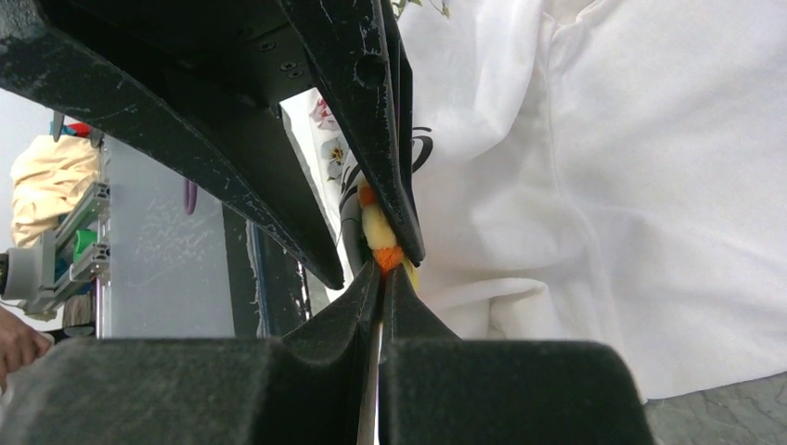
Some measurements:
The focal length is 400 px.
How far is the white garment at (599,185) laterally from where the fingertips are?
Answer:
4.3 inches to the right
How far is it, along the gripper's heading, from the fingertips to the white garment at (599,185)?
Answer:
2.7 inches
